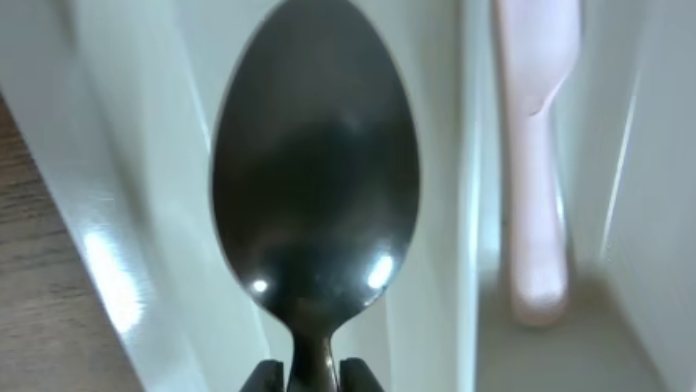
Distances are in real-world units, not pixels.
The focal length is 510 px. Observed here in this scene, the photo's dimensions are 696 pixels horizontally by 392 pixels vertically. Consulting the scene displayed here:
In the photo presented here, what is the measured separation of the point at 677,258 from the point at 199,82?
0.518 ft

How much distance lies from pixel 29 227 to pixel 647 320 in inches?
8.60

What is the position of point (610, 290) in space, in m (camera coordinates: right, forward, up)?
(0.101, 0.202, -0.037)

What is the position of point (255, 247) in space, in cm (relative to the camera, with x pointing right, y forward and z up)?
(-1.7, 9.5, -1.0)

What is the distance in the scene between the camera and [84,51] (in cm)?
13.8

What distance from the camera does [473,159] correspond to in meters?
0.169

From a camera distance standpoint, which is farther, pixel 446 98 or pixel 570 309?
pixel 570 309

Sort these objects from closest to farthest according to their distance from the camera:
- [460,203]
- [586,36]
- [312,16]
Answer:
[312,16] < [586,36] < [460,203]

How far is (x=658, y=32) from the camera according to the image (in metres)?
0.147

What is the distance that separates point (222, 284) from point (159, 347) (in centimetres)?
3.9

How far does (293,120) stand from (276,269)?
0.028m

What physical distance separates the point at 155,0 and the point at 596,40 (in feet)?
0.417

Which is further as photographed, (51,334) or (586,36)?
(51,334)

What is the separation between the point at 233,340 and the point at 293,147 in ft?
0.372

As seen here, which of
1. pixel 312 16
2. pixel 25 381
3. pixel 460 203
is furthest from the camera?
pixel 25 381

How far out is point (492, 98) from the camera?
16.1cm

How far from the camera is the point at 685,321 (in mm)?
168

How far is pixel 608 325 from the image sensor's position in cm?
20.2

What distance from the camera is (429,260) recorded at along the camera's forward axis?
0.612ft

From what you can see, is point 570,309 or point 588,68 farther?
point 570,309

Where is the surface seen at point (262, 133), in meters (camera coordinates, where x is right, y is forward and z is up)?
(-0.016, 0.095, 0.012)

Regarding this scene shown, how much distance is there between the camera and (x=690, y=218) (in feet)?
0.516

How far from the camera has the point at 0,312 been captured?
0.586ft
